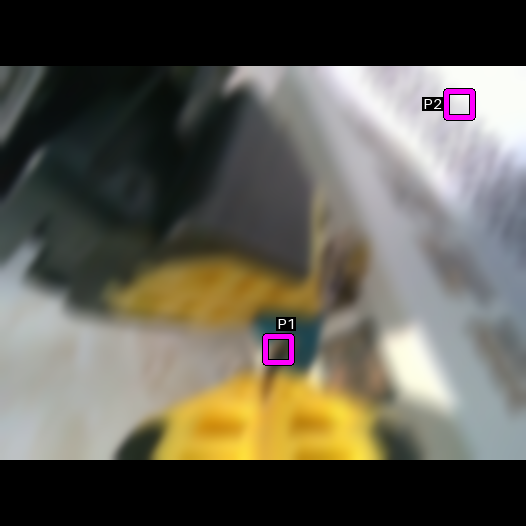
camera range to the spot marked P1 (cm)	9.9
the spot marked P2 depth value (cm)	43.9
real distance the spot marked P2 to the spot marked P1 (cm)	49.7
